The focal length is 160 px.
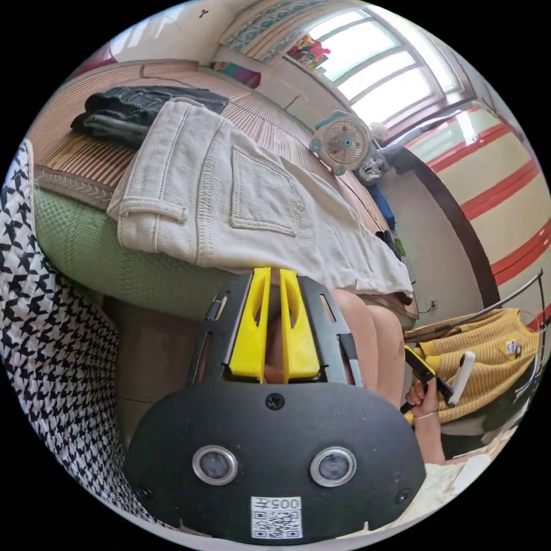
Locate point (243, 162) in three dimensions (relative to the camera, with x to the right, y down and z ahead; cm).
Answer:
(-5.8, -20.2, 23.4)

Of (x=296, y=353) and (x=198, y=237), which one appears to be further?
(x=198, y=237)

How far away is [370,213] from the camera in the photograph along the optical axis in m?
1.022

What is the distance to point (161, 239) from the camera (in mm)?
130

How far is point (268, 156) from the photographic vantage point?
0.951 ft

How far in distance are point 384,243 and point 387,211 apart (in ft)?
4.365

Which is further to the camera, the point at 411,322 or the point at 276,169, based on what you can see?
the point at 411,322

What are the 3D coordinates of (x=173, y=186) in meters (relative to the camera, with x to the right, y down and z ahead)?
(-0.119, -0.106, 0.145)

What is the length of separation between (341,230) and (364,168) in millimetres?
1851

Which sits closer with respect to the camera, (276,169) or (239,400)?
(239,400)

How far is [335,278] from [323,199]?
9.27 inches

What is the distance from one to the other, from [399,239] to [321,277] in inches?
77.22

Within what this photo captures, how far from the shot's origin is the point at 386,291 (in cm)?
55.5

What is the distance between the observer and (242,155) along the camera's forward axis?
0.234 metres

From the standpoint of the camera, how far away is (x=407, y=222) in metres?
1.507

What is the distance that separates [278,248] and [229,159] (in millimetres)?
170

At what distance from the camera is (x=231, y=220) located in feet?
0.666

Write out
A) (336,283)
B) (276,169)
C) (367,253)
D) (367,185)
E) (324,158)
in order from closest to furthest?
(276,169) → (336,283) → (367,253) → (324,158) → (367,185)

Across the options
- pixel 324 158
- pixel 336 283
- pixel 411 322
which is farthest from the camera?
pixel 411 322

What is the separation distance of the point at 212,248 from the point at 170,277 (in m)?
0.072

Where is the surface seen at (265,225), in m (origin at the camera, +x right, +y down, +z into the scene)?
(-0.018, -0.082, 0.243)

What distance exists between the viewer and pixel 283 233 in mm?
270

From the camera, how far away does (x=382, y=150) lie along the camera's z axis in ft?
4.222
